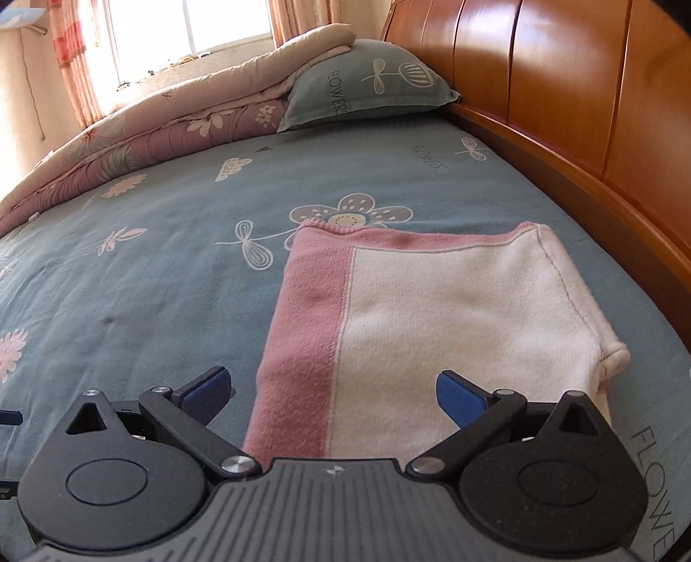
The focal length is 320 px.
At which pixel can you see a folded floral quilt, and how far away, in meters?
(143, 134), 0.781 meters

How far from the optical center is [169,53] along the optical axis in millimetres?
1743

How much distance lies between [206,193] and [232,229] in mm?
176

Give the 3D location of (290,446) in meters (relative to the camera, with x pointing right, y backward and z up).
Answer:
(-0.024, -0.156, -0.079)

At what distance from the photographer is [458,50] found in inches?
22.09

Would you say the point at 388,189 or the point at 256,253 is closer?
the point at 256,253

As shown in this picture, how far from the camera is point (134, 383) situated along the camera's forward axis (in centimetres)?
24.6

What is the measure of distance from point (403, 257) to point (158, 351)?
0.24 metres

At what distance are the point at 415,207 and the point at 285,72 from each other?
66.2 cm

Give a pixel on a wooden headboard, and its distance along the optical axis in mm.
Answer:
(562, 87), 302 mm

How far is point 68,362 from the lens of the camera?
0.27 m

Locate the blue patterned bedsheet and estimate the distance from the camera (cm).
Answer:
[173,268], 36.9 cm

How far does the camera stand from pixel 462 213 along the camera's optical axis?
1.205ft

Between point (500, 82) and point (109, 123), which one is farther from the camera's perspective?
point (109, 123)

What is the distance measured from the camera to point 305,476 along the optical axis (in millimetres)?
56

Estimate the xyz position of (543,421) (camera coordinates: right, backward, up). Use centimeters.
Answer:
(6.3, -7.7, -3.8)

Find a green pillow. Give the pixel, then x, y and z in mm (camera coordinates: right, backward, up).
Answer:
[372,87], at (84, -638, 494)

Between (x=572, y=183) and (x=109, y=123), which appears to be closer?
(x=572, y=183)

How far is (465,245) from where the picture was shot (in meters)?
0.26

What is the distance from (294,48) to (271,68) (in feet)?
0.29

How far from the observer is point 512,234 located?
256 millimetres
